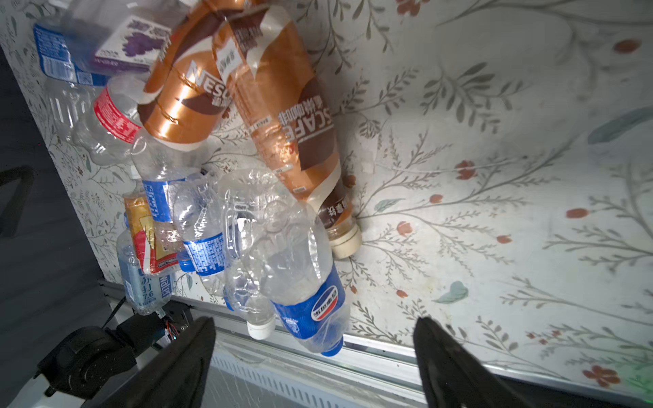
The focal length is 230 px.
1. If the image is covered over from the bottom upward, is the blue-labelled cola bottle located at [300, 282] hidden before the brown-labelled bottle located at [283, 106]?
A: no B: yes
B
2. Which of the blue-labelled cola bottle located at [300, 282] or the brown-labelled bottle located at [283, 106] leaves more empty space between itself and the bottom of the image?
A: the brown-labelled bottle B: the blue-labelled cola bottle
A
